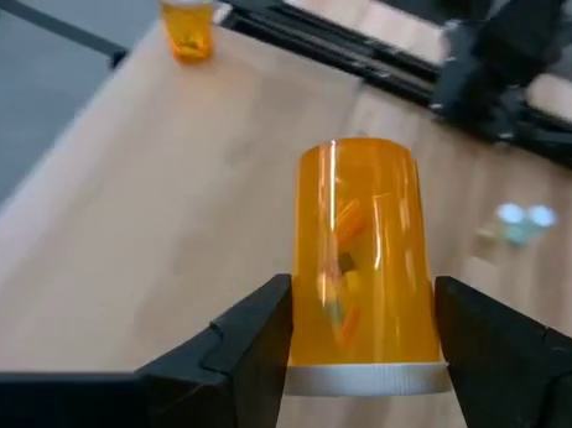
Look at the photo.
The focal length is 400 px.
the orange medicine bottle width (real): 35mm
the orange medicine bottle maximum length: 66mm
